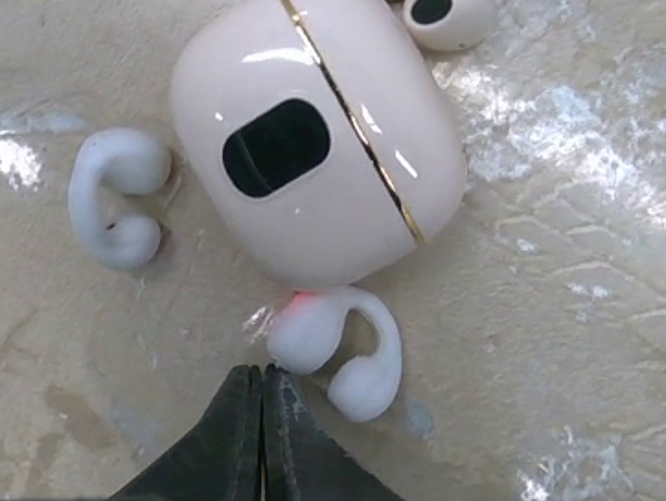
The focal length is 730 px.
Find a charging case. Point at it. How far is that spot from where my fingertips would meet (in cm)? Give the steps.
Where the fingertips would meet: pixel (263, 384), depth ≈ 14.9 cm
Charging case: pixel (315, 120), depth ≈ 12.0 cm
Forward = object depth − fingertip depth = 12.0 − 14.9 = -2.9 cm
Right of the fingertips ≈ 0.9 cm
Down from the fingertips ≈ -4.7 cm
Straight-line distance = √(forward² + right² + down²) = √((-2.9)² + 0.9² + (-4.7)²) = 5.6 cm
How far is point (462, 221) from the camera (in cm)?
14.1
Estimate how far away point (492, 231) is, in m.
0.140
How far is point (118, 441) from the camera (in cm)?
16.1
